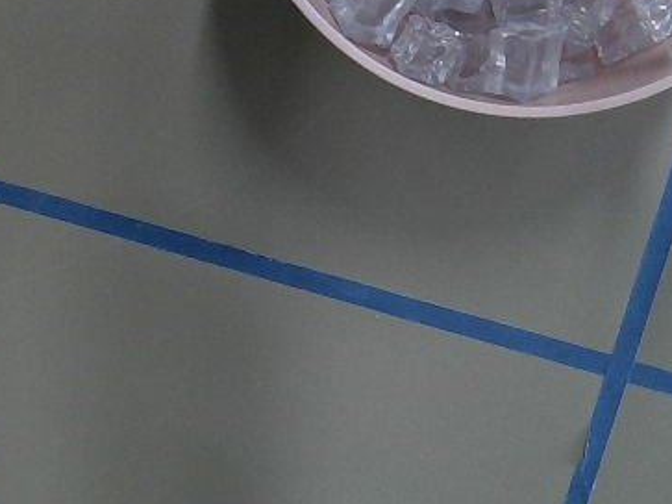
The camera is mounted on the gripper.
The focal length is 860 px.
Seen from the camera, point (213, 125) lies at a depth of 0.377m.
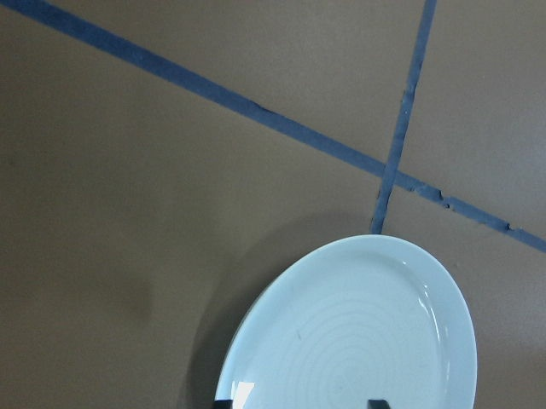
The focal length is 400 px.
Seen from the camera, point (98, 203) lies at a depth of 0.186m.
